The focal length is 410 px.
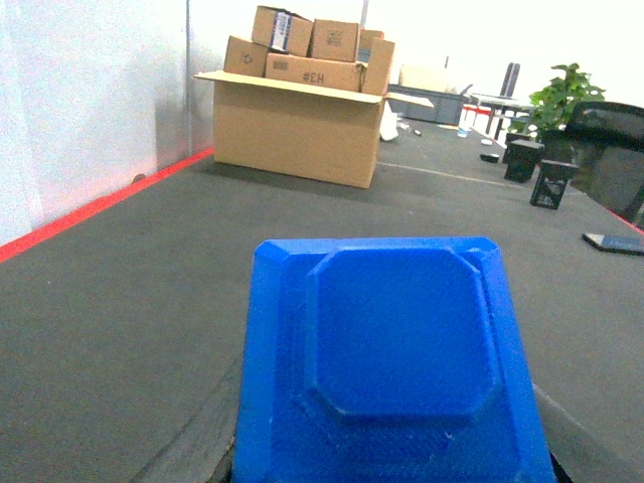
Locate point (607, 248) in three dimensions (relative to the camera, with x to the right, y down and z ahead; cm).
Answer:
(65.0, -0.8, 95.7)

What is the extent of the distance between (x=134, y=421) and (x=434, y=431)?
1.277ft

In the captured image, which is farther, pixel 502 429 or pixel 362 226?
pixel 362 226

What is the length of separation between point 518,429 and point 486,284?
2.3cm

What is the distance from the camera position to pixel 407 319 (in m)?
0.066

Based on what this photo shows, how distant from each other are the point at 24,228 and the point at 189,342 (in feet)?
1.430

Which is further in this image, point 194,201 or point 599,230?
point 599,230

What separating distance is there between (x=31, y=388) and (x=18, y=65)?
51.3 cm

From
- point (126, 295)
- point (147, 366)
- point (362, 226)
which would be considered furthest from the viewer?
point (362, 226)

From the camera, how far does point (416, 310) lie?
0.066 m

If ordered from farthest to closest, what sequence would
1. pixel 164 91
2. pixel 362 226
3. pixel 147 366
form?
pixel 164 91
pixel 362 226
pixel 147 366

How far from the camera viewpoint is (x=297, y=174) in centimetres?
116.1

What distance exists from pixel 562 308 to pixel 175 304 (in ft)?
1.996

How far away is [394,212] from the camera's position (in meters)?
1.002

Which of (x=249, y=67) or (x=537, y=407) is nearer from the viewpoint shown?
(x=537, y=407)

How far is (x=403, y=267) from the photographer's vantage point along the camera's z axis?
67 mm

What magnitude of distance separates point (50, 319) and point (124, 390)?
0.165 m

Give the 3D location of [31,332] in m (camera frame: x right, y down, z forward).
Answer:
(-0.341, 0.092, 0.459)

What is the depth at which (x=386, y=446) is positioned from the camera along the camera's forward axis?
63mm

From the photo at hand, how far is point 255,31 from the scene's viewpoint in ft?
3.474

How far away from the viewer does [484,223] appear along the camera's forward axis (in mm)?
1023

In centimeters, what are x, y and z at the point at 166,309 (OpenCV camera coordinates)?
(-21.7, 7.6, 53.2)

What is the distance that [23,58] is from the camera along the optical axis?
2.051ft
